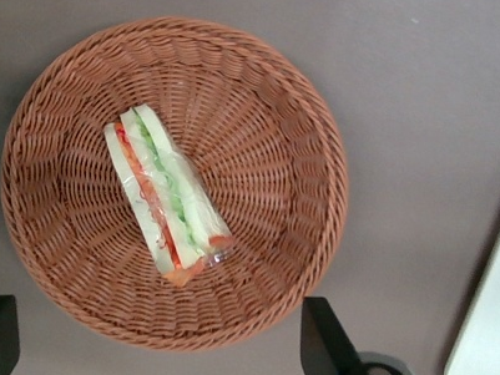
Is the sandwich less or more of a hazard to an arm working on the right side of the view than to one on the left?
less

From the middle of the image, which direction, right or left, should a sideways sweep go so that it reaches the border having never met the sandwich?
right

